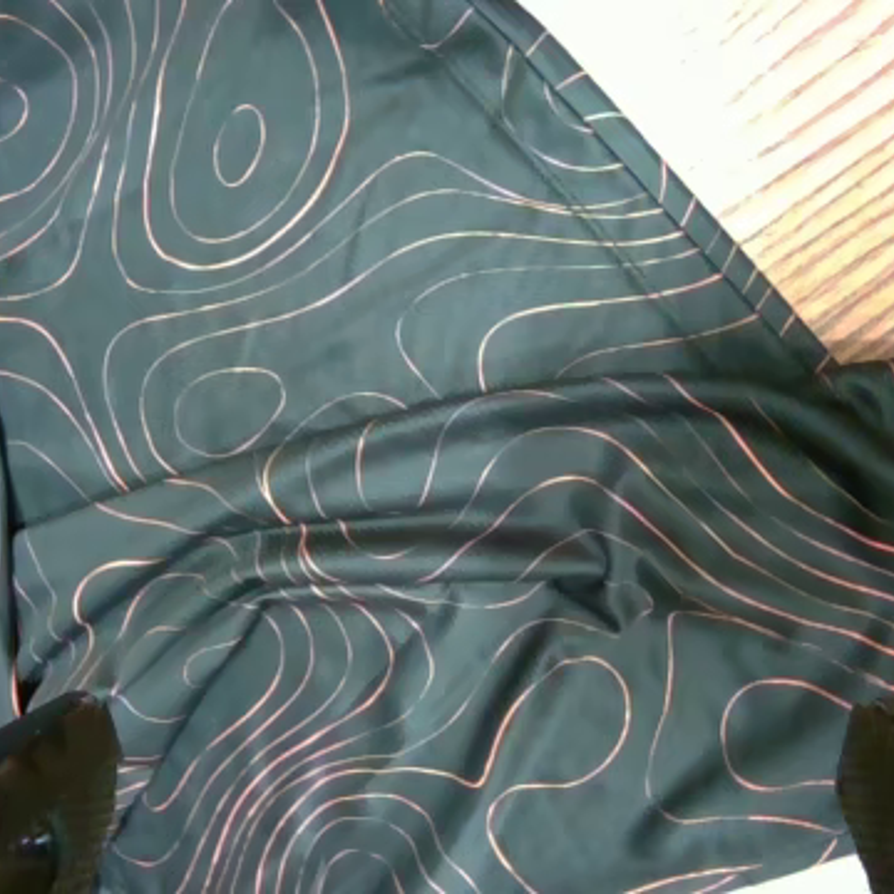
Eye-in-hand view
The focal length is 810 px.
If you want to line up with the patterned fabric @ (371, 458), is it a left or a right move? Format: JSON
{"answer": "left"}
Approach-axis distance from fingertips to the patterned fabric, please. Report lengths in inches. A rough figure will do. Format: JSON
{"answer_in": 7}
